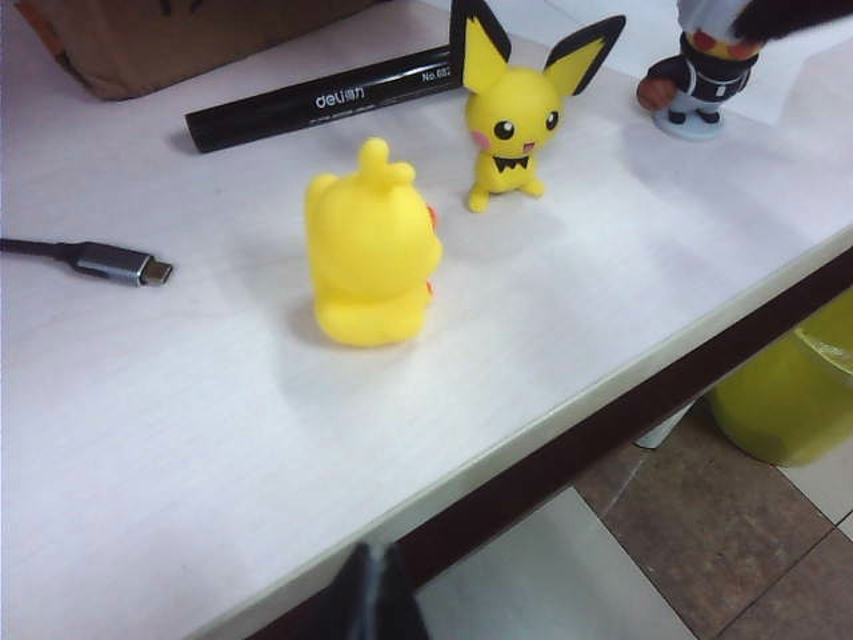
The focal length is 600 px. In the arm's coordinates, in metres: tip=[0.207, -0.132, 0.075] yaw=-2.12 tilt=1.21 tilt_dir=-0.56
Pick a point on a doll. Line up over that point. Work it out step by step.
Doll: pixel (700, 80)
Going straight down, the gripper lands: below the image
Gap right in the image ≈ 0.111 m
Gap up in the image ≈ 0.197 m
Image right, in the arm's axes = (cos(yaw), sin(yaw)) = (cos(-2.12), sin(-2.12)) = (-0.522, -0.853)
Image up, in the arm's axes = (-sin(yaw), cos(yaw)) = (0.853, -0.522)
Move = gap right × image right + gap up × image up = 0.111 × (-0.522, -0.853) + 0.197 × (0.853, -0.522) = (0.110, -0.198) m
New position = tip + move = (0.207, -0.132) + (0.110, -0.198) = (0.317, -0.330) m
Distance to move = √(0.110² + (-0.198)²) = 0.227 m
Lined up to begin with (within 0.02 m)? 0.227 ≥ 0.02, so no
